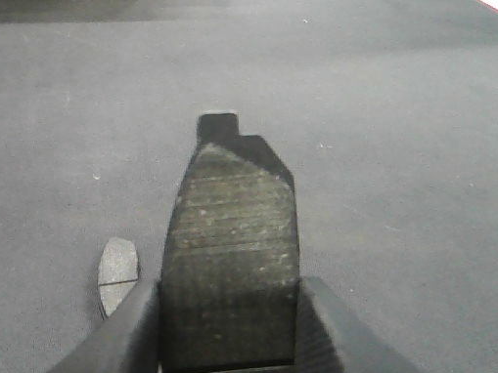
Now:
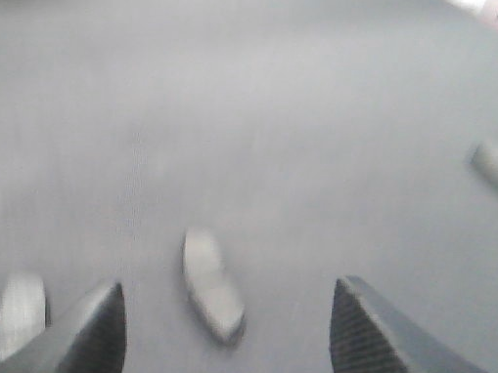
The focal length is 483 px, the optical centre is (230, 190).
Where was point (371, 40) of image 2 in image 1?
[435, 57]
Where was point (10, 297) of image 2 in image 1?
[109, 256]
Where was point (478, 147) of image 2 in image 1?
out of view
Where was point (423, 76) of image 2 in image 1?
[485, 93]
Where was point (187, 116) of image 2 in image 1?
[258, 118]
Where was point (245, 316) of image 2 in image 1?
hidden
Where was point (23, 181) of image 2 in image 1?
[117, 164]
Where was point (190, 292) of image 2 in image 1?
hidden
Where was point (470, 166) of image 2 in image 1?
out of view
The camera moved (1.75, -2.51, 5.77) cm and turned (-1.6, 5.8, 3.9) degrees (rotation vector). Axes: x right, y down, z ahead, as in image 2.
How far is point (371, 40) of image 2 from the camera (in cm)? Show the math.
Same point in image 1: (435, 57)
Lens distortion: small
With the camera's turn undone = (435, 57) rotated by (1.6, -5.8, -3.9) degrees = (371, 36)
Parallax in y = 36 − 40 = -4 px, too small to triangulate
Depth by eye ≈ 81.3 cm
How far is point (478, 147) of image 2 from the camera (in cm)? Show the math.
Same point in image 1: out of view, so can't triangulate
Depth by eye ≈ 59.9 cm
